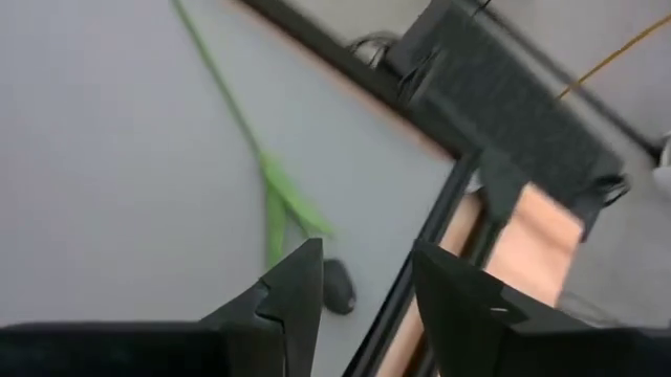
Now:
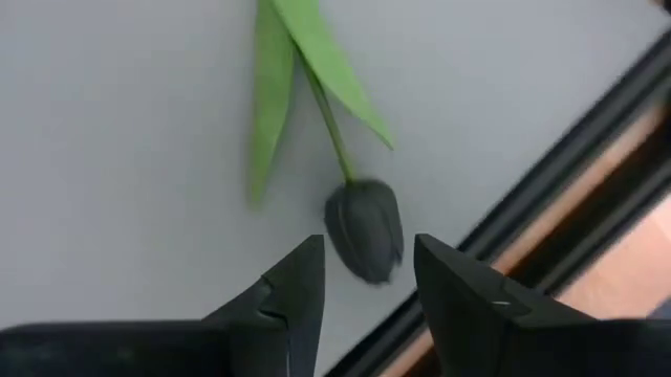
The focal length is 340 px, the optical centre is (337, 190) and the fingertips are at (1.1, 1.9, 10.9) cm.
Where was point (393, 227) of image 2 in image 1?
[347, 280]
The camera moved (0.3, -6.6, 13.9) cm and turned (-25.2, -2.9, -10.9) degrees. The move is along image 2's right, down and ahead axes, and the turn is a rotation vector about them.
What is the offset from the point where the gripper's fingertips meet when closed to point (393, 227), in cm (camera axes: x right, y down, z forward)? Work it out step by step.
In image 1: (347, 280)
Lens distortion: small
Without the rotation = (347, 280) rotated by (25.2, 2.9, 10.9) degrees = (361, 131)
Shift in y = 131 - 227 = -96 px
Pixels from centre = 131 - 190 = -59 px
Depth = (focal length * move down - pixels from centre * move ahead) / shift = (340 * (-6.6) - (-59) * 13.9) / (-96) = (-2244 - (-820.1)) / (-96) = -1423.9 / (-96) = 14.8 cm
Right of the camera = (x - centre x) * depth / focal length = (393 - 337) * 14.8 / 340 = 2.4 cm
Down from the camera = (y - centre y) * depth / focal length = (227 - 190) * 14.8 / 340 = 1.6 cm
Offset = (right, down, depth) - fingertips = (2.4, 1.6, 14.8) - (1.1, 1.9, 10.9) = (1.3, -0.3, 3.9) cm
Is that point where the fingertips would close? no
